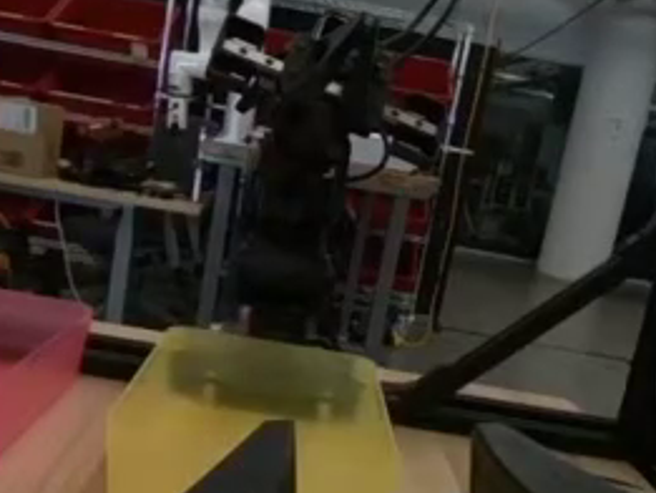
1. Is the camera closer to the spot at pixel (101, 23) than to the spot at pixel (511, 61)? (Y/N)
Y
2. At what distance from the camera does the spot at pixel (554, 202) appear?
4.98 m
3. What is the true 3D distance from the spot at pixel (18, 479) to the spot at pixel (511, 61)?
4.76 m
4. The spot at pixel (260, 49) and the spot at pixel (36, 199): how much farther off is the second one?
2.62 m
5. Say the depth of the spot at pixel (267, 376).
0.72 m
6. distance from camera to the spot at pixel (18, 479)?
0.53 m
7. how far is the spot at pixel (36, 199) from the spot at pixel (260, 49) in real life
2.84 m
